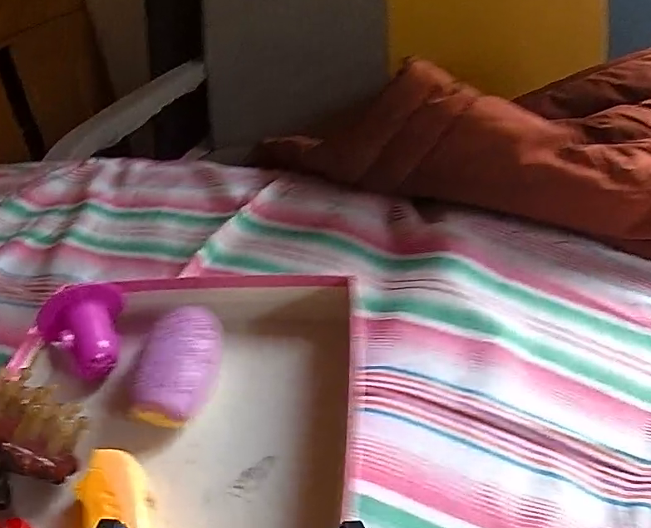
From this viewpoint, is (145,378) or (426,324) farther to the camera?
(426,324)

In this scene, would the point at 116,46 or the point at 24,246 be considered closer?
the point at 24,246

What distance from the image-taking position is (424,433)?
0.236 m

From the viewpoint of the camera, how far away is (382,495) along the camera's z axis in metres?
0.208

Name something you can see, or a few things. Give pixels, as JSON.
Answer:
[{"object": "pink-rimmed tray", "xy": [341, 378]}]

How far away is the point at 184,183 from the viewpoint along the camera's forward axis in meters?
0.473

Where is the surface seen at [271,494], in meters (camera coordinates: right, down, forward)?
(-0.022, 0.100, 0.207)

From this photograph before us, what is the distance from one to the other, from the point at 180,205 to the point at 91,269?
0.333ft

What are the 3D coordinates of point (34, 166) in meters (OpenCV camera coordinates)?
(-0.378, -0.153, 0.606)

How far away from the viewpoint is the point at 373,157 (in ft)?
1.297

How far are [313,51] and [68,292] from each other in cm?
79.3

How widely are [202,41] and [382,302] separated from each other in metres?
0.881

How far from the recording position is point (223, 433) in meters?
0.235

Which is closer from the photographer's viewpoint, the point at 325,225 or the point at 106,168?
the point at 325,225

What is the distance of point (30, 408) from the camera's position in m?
0.190

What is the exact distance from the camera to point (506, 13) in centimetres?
77.6

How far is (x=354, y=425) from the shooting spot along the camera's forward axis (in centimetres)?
20.2

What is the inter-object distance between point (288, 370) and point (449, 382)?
86mm
